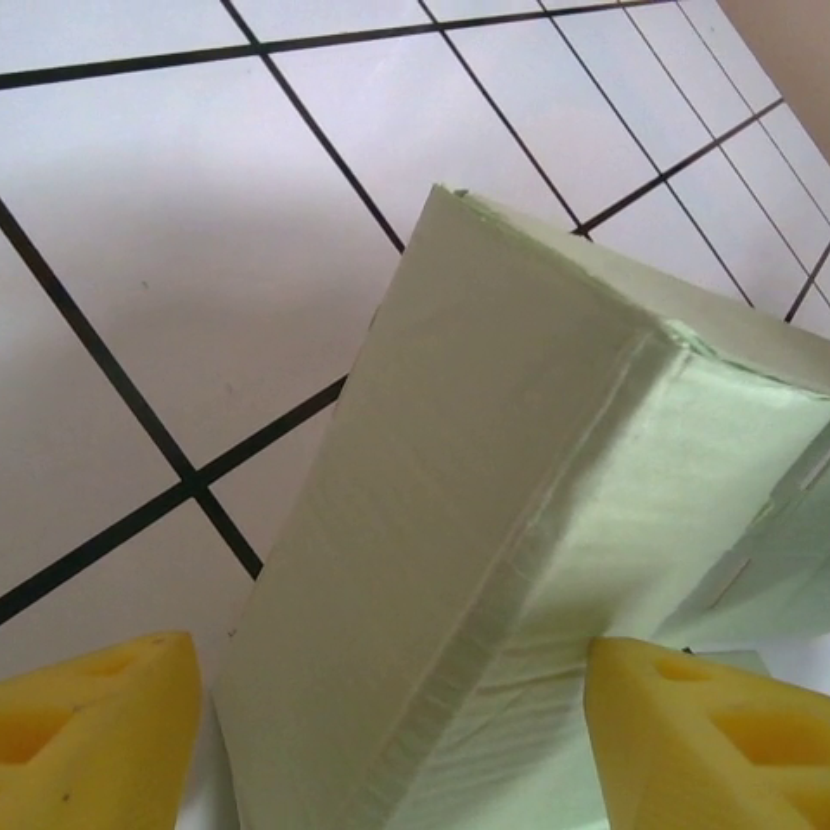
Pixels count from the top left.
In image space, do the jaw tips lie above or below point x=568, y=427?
below
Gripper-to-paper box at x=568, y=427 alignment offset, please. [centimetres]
1.7 centimeters to the right, then 4.1 centimeters up
